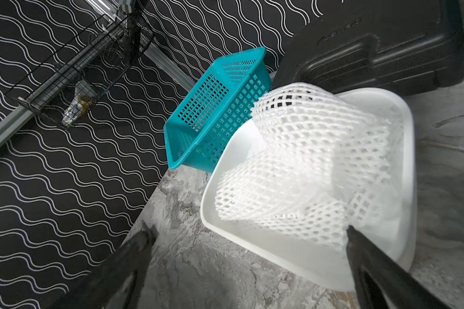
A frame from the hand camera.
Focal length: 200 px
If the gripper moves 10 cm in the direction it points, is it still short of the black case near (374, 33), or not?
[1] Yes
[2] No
1
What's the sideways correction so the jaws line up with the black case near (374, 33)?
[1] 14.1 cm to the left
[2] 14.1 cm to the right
2
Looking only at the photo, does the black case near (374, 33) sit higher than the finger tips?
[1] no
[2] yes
2
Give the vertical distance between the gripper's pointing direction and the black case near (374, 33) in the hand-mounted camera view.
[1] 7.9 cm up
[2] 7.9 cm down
1
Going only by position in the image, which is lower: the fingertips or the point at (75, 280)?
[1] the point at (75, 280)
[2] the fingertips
1
